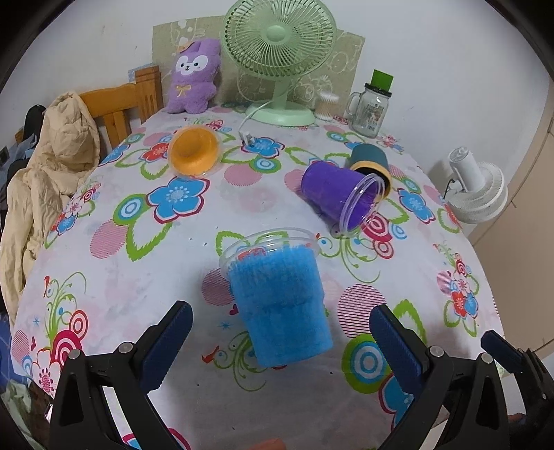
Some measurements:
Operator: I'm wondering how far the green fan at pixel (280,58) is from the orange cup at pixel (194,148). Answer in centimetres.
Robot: 23.4 centimetres
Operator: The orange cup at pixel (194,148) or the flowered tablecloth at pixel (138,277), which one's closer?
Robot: The flowered tablecloth
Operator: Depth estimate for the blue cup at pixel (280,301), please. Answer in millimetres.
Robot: 120 millimetres
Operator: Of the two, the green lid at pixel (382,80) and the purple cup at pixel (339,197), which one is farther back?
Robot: The green lid
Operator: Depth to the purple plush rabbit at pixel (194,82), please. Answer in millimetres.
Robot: 380 millimetres
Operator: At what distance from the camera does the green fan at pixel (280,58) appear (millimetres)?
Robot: 282 millimetres
